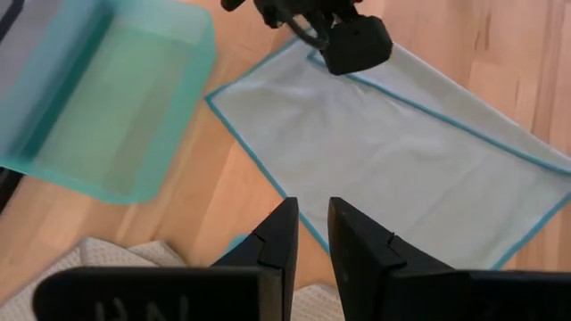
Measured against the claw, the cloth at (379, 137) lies right.
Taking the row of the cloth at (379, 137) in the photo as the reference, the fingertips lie below it.
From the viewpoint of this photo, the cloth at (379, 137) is 38.2 cm away.
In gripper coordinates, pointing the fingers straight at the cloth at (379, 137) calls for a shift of 11.0 cm to the right and 4.3 cm down.
